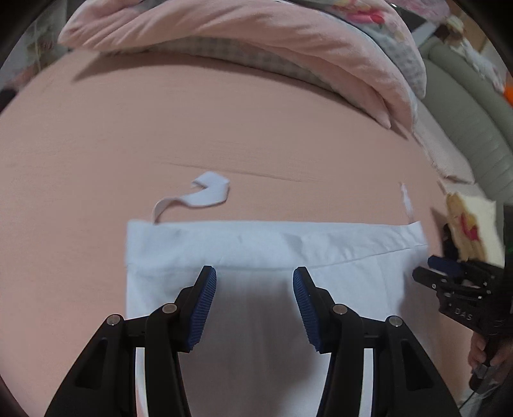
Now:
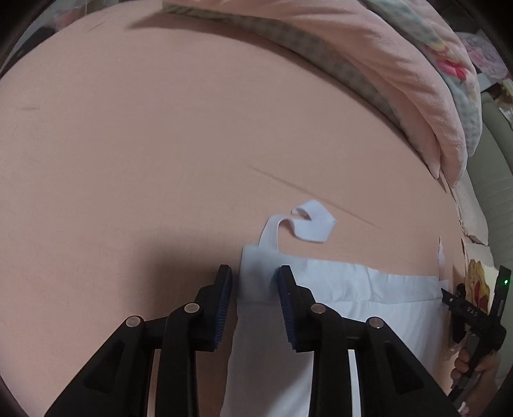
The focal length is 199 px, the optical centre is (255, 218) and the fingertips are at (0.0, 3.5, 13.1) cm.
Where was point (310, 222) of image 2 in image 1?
[204, 190]
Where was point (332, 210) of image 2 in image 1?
[230, 176]
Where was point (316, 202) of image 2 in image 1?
[211, 172]
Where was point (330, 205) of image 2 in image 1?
[231, 172]
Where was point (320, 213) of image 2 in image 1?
[214, 180]
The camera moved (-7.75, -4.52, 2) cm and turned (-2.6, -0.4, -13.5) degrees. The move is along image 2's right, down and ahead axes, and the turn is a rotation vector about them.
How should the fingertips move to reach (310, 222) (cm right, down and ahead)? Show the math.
In image 1: (204, 190)
Lens distortion: small
Without the rotation = (204, 190) rotated by (2.6, 0.4, 13.5) degrees = (214, 170)
Parallax in x = 214 - 310 = -96 px
Pixels from centre = 214 - 255 = -41 px
Depth = (focal length * move right - pixels from centre * move ahead) / parallax = (199 * (-7.75) - (-41) * 2) / (-96) = (-1542.25 - (-82)) / (-96) = -1460.25 / (-96) = 15.2 cm
Right of the camera = (x - centre x) * depth / focal length = (310 - 255) * 15.2 / 199 = 4.2 cm
Down from the camera = (y - centre y) * depth / focal length = (222 - 218) * 15.2 / 199 = 0.3 cm
From the fingertips = (right, down, depth) - fingertips = (4.2, 0.3, 15.2) - (0.0, 3.5, 13.1) = (4.2, -3.2, 2.1) cm
Between the fingers? no
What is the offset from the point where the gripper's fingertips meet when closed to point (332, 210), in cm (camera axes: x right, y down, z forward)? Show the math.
In image 1: (230, 176)
Lens distortion: small
Without the rotation = (230, 176) rotated by (2.6, 0.4, 13.5) degrees = (243, 162)
Parallax in x = 243 - 332 = -89 px
Pixels from centre = 243 - 255 = -12 px
Depth = (focal length * move right - pixels from centre * move ahead) / parallax = (199 * (-7.75) - (-12) * 2) / (-89) = (-1542.25 - (-24)) / (-89) = -1518.25 / (-89) = 17.1 cm
Right of the camera ≈ 7.0 cm
Down from the camera ≈ -0.7 cm
From the fingertips = (right, down, depth) - fingertips = (7.0, -0.7, 17.1) - (0.0, 3.5, 13.1) = (7.0, -4.2, 4.0) cm
Between the fingers? no
